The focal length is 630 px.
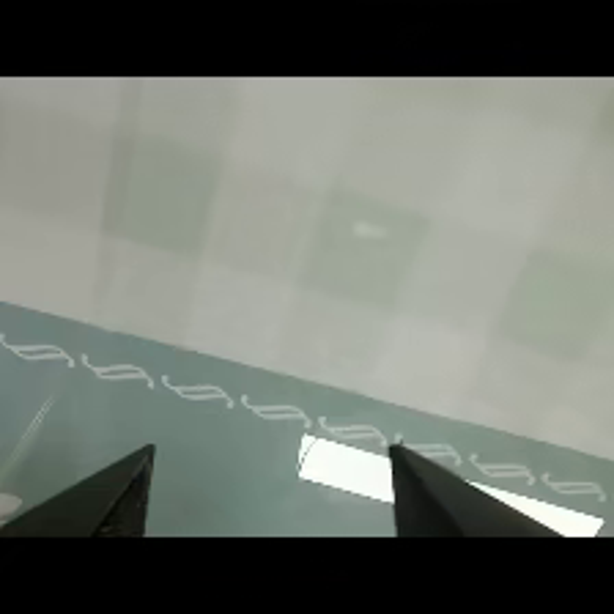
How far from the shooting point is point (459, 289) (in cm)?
25.5

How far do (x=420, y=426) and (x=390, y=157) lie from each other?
0.122 metres

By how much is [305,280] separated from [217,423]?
0.082 meters

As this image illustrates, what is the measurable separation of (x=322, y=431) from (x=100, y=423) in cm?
10.5

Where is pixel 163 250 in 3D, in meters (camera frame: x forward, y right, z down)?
(0.257, -0.042, -0.037)

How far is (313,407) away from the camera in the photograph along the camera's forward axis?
28.6 centimetres

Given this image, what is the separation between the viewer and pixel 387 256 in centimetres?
25.1

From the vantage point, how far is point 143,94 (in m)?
0.228

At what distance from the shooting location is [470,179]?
23.5 cm

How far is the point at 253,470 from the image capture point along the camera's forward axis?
11.94 inches

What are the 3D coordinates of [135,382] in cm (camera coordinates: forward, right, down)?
(28.7, -6.0, 1.9)

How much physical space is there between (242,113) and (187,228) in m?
0.050

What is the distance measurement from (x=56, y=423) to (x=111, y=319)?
2.48 inches

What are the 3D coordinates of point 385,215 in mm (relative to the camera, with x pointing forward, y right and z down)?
(243, 46, -49)

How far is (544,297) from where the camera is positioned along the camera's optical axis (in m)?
0.254

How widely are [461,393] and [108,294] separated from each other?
16.0 centimetres

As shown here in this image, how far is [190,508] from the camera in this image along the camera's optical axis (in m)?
0.316

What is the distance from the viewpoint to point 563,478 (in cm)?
29.4
